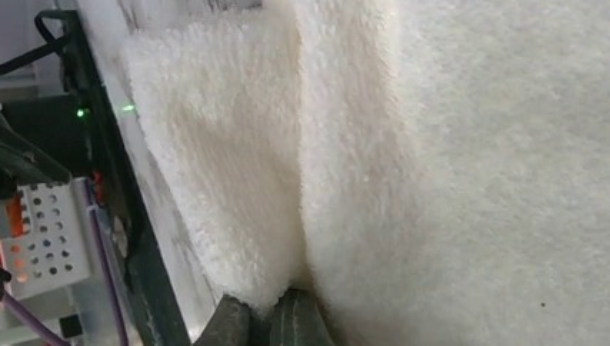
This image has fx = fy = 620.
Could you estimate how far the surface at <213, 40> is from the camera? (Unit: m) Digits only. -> 0.131
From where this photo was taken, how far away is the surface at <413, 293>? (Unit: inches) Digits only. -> 4.9
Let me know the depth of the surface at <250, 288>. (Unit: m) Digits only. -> 0.131
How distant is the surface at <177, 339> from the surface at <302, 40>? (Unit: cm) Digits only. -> 29.6
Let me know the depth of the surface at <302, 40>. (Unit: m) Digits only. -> 0.131
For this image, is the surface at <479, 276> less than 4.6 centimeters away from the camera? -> No
